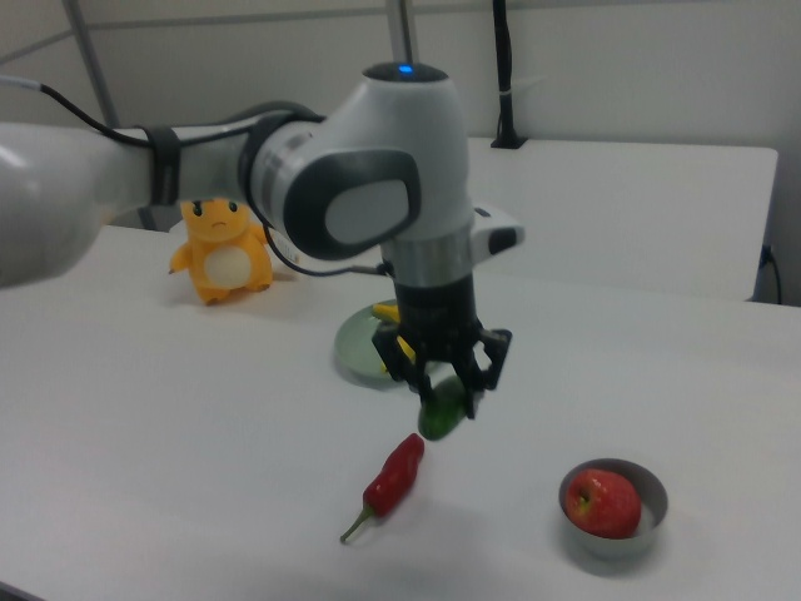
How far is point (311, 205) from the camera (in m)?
0.560
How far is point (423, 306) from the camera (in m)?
0.680
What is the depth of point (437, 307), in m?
0.679
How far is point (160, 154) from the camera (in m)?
0.600
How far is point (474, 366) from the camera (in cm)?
76.0
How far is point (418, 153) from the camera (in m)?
0.591
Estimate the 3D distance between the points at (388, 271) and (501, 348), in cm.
13.2
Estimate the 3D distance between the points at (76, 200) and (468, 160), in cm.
30.5
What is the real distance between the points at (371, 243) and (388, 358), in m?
0.196
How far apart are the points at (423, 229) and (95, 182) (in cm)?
25.5
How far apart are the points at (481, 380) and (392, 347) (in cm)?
9.4
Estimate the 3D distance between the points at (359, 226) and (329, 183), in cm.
4.2
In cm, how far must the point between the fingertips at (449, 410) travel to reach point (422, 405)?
3.1
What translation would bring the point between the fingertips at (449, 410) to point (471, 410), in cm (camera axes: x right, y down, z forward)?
2.0, -0.4, -2.5
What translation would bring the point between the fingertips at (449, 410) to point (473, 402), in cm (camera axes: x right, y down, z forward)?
2.2, -1.1, -2.6
